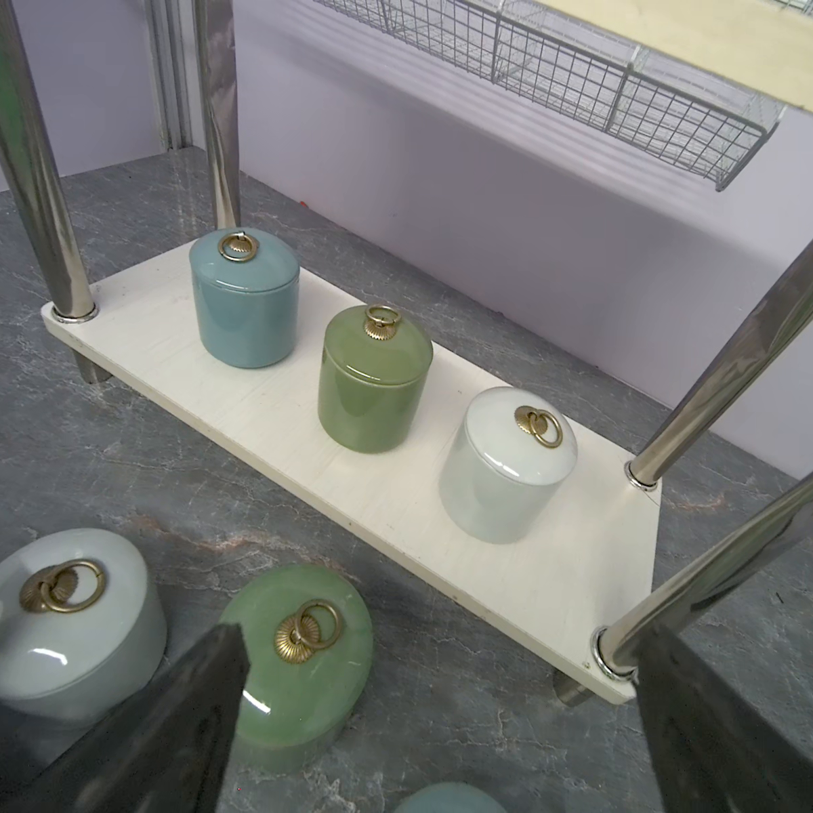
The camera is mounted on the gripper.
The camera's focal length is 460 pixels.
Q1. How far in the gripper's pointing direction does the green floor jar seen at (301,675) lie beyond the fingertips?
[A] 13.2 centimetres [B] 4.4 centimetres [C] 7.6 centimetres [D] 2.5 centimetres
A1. C

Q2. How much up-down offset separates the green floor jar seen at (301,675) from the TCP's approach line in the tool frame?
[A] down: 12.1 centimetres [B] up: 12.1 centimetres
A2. A

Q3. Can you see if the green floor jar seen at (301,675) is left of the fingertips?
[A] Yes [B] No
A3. A

